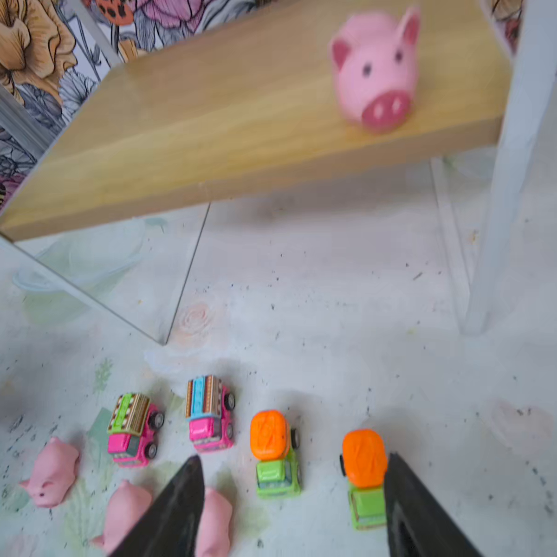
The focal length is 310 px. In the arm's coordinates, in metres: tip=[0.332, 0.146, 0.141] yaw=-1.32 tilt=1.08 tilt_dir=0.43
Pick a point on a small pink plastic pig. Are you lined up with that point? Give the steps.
Small pink plastic pig: pixel (374, 43)
Going straight down, the gripper lands at: (351, 491)
Error right in the picture: about 0.049 m
Error up in the picture: about 0.118 m
Picture right, in the arm's axes = (cos(yaw), sin(yaw)) = (cos(-1.32), sin(-1.32)) = (0.248, -0.969)
Picture up, in the arm's axes = (-sin(yaw), cos(yaw)) = (0.969, 0.248)
Move = error right * picture right + error up * picture up = 0.049 * (0.248, -0.969) + 0.118 * (0.969, 0.248) = (0.126, -0.018) m
Goal = tip + move = (0.332, 0.146) + (0.126, -0.018) = (0.458, 0.128) m
Distance to move = sqrt(0.126^2 + (-0.018)^2) = 0.127 m
Lined up (within 0.02 m)? 0.127 >= 0.02, so no
